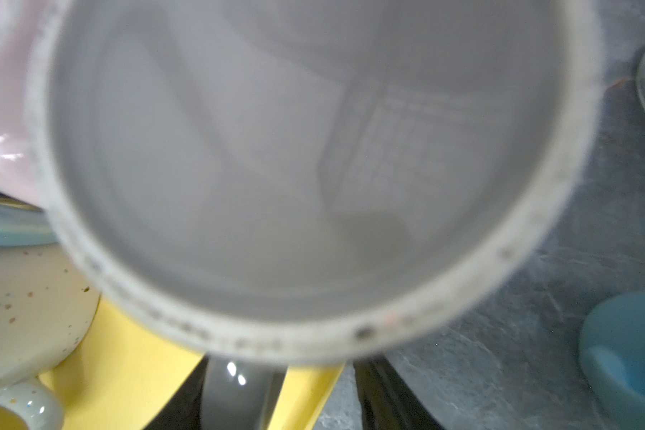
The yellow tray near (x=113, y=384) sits 13 cm from the camera.
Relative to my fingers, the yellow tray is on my left.
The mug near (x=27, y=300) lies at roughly 11 cm from the camera.
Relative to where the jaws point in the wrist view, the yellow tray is 5 cm down.
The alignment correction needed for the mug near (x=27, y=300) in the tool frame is 12 cm to the left and 0 cm up.
